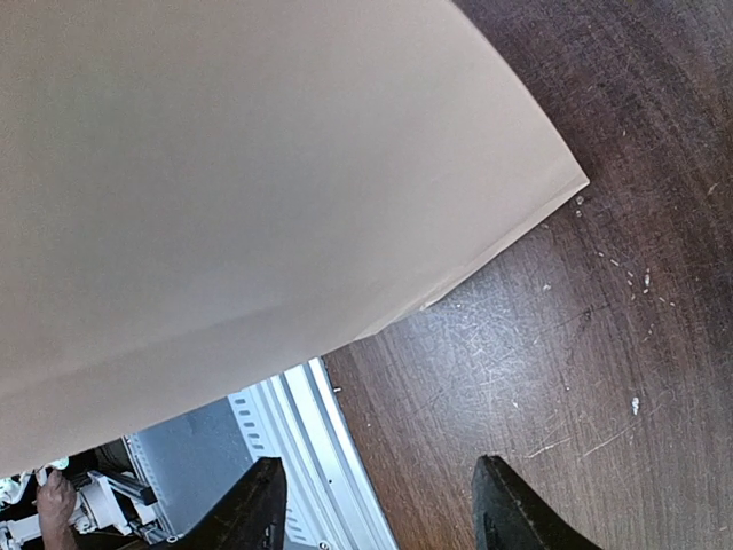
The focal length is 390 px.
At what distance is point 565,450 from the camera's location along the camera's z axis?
174 mm

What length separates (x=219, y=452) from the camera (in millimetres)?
354

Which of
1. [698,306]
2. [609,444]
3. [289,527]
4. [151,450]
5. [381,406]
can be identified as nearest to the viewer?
[698,306]

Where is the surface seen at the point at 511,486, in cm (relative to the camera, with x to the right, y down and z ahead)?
(3.1, 4.7, 7.4)

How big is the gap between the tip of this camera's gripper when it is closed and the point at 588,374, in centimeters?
12.8

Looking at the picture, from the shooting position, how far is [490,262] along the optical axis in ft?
0.621

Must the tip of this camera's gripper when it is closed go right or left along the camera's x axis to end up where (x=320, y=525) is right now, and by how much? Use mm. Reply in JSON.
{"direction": "left", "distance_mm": 47}

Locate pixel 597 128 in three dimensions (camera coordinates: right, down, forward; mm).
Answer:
(104, -66, 151)

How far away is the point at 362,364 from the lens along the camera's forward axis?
240 mm

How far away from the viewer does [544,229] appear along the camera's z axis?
17.3cm

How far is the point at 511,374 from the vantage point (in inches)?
7.42

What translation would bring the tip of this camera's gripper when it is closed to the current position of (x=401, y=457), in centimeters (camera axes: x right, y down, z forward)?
(1.7, 6.5, 14.0)

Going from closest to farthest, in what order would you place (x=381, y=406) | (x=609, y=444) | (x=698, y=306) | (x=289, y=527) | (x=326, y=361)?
(x=698, y=306)
(x=609, y=444)
(x=381, y=406)
(x=326, y=361)
(x=289, y=527)

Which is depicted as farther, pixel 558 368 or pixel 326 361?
pixel 326 361

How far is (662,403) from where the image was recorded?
0.145 metres

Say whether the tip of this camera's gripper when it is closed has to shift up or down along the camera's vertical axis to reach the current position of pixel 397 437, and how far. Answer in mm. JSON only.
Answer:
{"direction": "down", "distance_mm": 50}

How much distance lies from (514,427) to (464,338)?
58 mm

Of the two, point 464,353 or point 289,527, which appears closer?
point 464,353

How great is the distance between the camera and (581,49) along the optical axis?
14.8 centimetres

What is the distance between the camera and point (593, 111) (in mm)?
151

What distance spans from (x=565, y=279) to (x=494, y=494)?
0.394 feet

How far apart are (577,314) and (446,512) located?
0.505ft

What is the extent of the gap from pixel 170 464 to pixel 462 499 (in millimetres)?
429

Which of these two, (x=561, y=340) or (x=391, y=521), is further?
(x=391, y=521)

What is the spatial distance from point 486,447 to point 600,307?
10.1 cm

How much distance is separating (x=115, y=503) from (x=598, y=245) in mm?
986

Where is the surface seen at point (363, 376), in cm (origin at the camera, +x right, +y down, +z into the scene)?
(-0.5, 6.6, 24.1)
